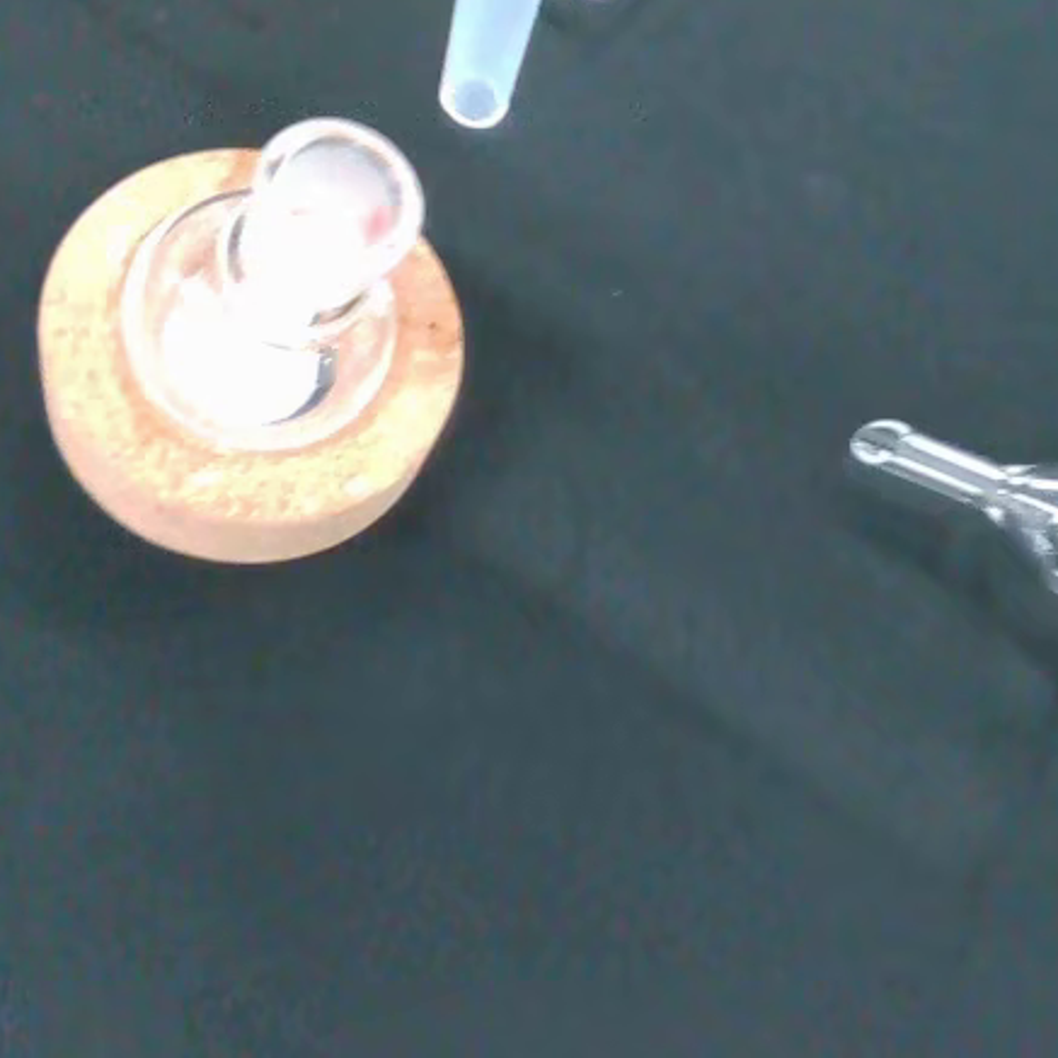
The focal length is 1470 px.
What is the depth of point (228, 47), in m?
0.336
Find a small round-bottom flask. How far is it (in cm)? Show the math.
Location: (253, 361)
Edge pixels: (49, 411), (454, 295)
Span in pixels = √((454 − 49)² + (411 − 295)²) = 421 px
Physical span ≈ 8.0 cm
Distance = focal length × physical span ÷ span in pixels = 1470 × 8.0 ÷ 421 = 27.9 cm
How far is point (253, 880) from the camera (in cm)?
28.3
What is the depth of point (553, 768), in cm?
30.9
